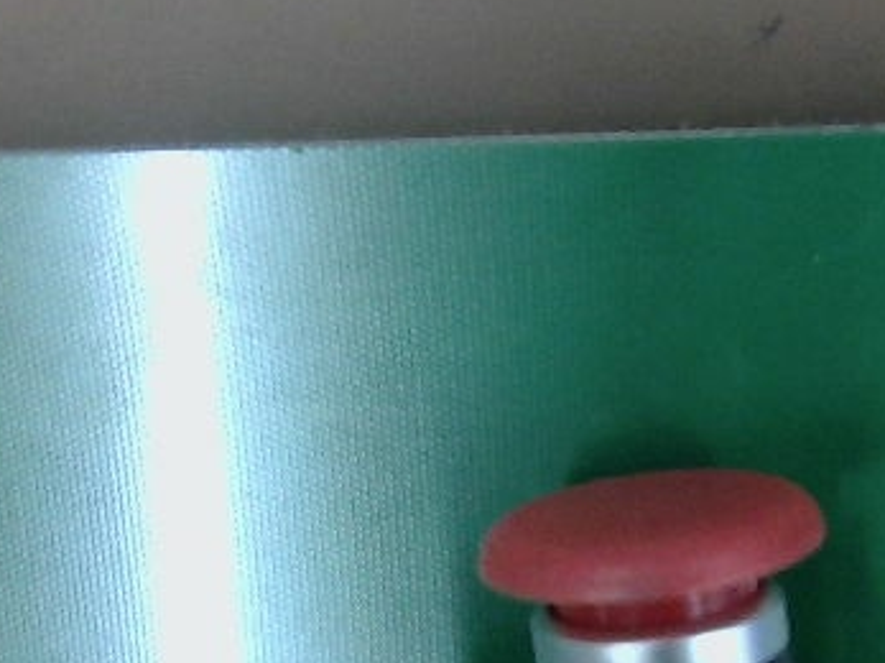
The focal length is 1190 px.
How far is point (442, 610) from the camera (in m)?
0.16
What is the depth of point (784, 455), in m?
0.15
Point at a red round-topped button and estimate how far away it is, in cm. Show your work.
Pixel: (656, 549)
Endpoints: (483, 550), (812, 550)
Size in pixels = 812 - 483 = 329 px
Real size ≈ 3.8 cm
Depth = focal length × real size / size in pixels = 1190 × 3.8 / 329 = 13.7 cm
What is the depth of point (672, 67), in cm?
21.1
